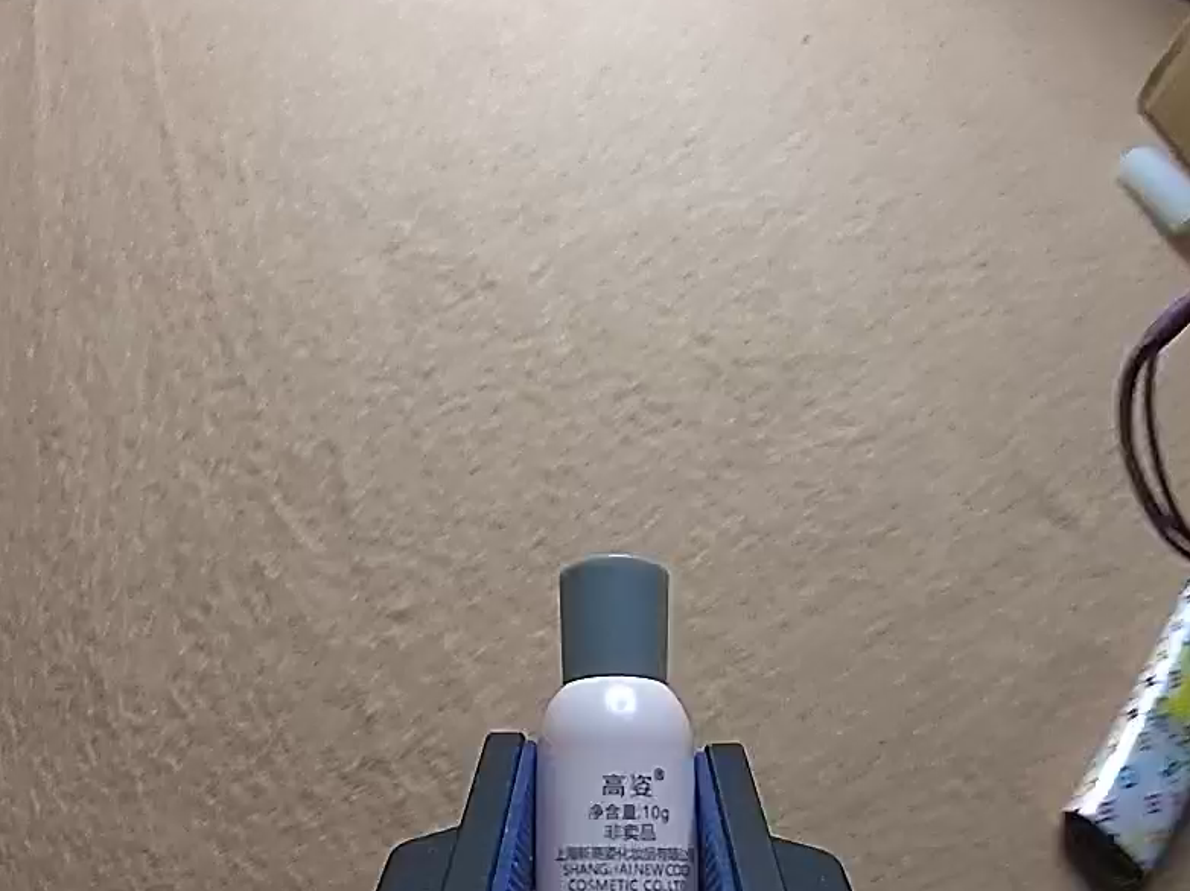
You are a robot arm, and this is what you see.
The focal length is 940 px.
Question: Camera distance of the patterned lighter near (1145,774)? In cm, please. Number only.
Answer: 15.3

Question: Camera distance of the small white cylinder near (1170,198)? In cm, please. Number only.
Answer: 24.0

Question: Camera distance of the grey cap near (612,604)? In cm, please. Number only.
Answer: 12.3

